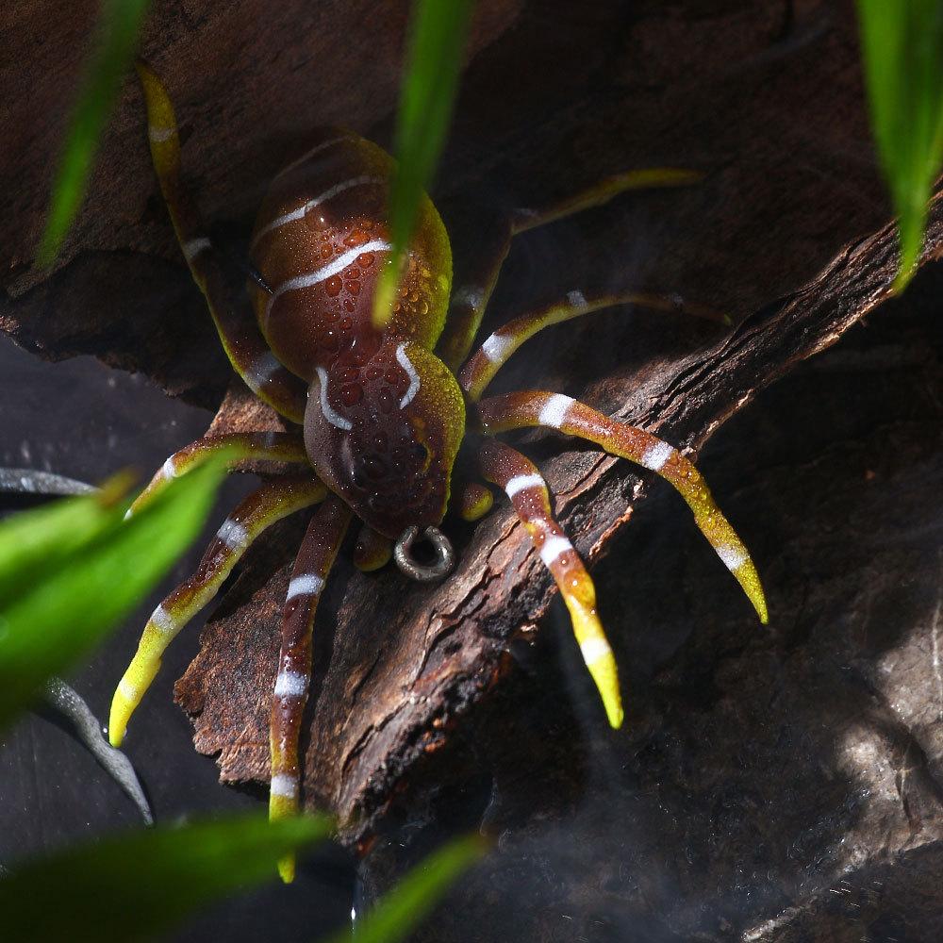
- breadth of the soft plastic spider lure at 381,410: 44 millimeters
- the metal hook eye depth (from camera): 90 millimeters
